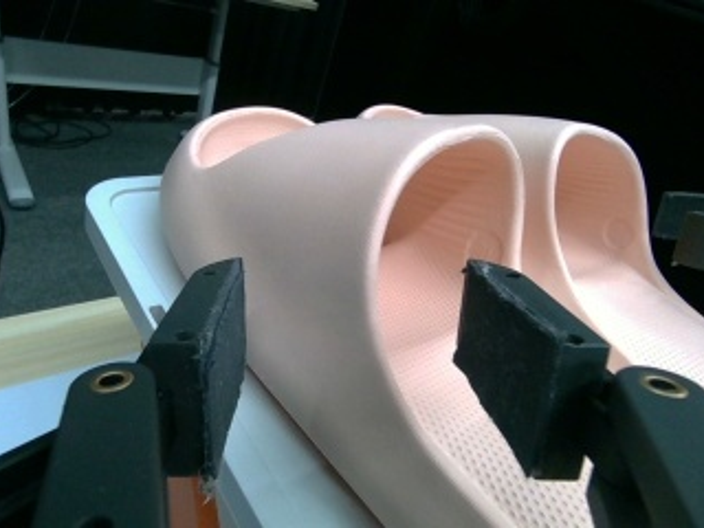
- strap wall visible? Write 1 for yes and 0 for no.
= 1
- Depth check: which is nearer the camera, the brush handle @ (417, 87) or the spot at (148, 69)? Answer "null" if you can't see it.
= null
